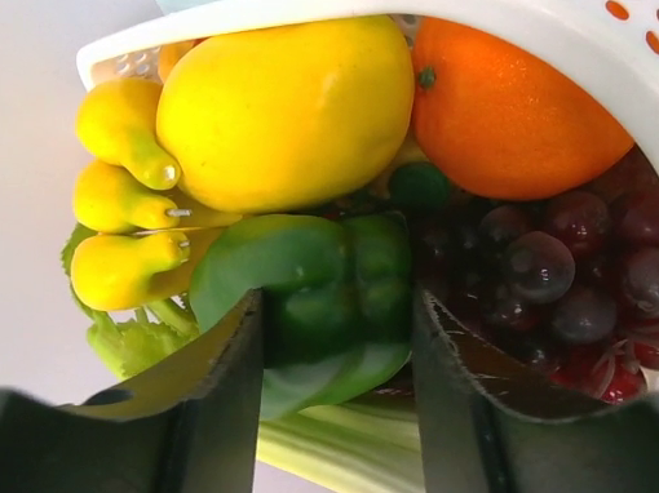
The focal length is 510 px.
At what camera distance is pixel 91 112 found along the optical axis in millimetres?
199

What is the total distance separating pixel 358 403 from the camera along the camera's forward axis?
18.7 cm

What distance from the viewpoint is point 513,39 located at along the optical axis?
9.9 centimetres

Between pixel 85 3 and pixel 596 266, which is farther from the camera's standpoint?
pixel 85 3

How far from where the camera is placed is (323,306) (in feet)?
0.47

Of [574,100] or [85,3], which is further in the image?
[85,3]

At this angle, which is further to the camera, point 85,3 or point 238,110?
point 85,3

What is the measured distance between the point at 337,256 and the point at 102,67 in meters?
0.21

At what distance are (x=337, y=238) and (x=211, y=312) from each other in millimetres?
52

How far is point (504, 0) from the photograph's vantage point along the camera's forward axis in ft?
0.31

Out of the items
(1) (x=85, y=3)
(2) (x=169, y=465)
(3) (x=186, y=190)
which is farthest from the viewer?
(1) (x=85, y=3)

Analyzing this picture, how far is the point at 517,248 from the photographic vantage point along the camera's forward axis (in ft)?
0.47

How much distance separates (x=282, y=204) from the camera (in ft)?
0.56

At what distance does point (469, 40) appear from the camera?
132 mm

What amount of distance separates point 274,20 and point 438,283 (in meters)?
0.10

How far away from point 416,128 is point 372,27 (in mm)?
36

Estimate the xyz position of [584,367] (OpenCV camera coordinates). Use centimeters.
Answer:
(7.5, 3.6, 14.6)

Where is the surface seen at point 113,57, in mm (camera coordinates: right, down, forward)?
(-110, -96, 259)

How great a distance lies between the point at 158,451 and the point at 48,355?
14.69 inches

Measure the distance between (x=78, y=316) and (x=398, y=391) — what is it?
295mm

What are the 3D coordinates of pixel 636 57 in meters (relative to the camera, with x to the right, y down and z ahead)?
(0.056, -0.035, 0.089)

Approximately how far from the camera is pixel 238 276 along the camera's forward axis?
0.16 metres

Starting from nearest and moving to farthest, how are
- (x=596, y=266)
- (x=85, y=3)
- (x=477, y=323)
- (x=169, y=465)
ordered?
1. (x=169, y=465)
2. (x=596, y=266)
3. (x=477, y=323)
4. (x=85, y=3)
